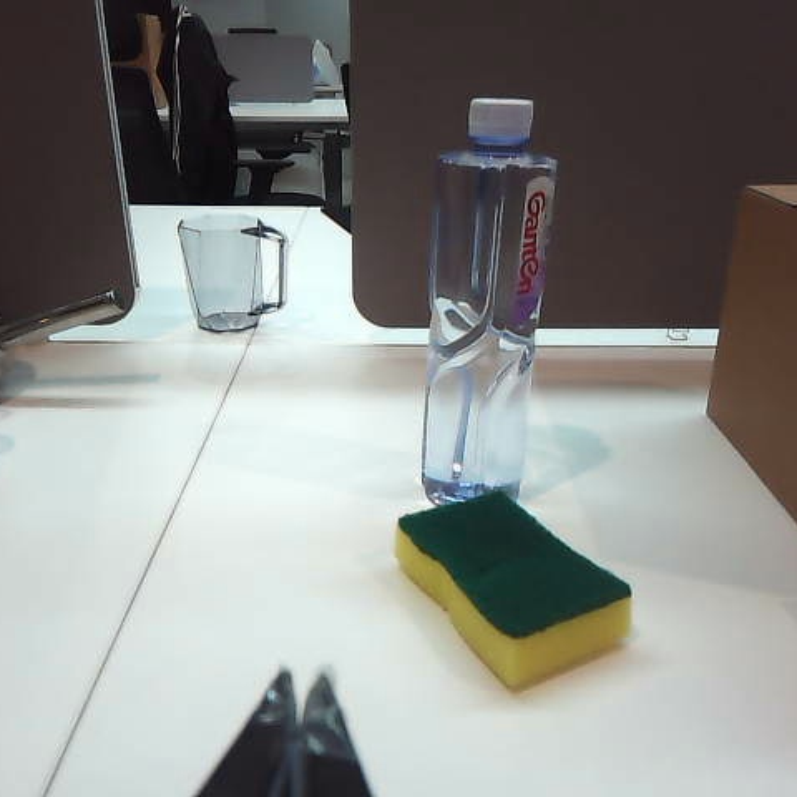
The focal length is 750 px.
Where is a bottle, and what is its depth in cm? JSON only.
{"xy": [488, 299], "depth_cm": 40.1}
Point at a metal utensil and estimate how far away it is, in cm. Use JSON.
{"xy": [14, 332], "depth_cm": 59.5}
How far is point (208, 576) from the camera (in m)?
0.402
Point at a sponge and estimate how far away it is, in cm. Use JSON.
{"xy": [513, 585], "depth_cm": 35.0}
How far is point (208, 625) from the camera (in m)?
0.367
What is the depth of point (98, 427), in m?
0.565
